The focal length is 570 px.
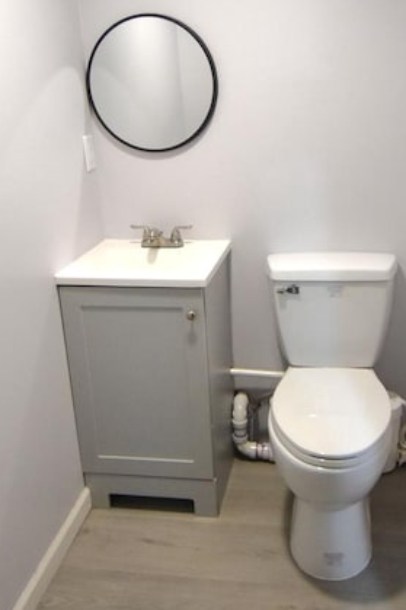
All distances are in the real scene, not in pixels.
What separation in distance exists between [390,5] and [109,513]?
1.99 m

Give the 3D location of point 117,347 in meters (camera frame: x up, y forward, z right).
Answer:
(-0.12, 1.87, -0.27)

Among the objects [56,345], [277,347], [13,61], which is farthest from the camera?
[277,347]

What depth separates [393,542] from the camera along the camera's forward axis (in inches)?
72.5

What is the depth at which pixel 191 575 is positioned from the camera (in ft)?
5.97

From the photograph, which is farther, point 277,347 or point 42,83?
point 277,347

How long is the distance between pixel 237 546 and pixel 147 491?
1.20ft

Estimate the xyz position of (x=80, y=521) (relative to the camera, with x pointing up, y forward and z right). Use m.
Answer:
(-0.73, 2.06, -0.41)

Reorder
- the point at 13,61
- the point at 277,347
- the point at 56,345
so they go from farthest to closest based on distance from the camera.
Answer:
the point at 277,347 > the point at 56,345 > the point at 13,61

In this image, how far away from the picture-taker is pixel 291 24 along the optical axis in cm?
181

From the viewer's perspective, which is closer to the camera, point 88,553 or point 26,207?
point 26,207

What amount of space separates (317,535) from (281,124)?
1.33 metres

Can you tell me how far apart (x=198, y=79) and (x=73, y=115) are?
1.48 ft

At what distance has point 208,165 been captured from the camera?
6.68ft

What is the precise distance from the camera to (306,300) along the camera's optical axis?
6.44 ft

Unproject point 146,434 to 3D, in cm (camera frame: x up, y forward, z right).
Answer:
(-42, 197, -18)

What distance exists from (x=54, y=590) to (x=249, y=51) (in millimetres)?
1821

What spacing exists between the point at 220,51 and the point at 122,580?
1736mm

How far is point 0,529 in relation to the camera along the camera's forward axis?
5.26 ft

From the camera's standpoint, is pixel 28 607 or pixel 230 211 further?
pixel 230 211

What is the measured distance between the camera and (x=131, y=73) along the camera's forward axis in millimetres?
1959

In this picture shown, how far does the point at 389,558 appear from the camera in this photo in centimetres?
178

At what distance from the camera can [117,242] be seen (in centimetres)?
219
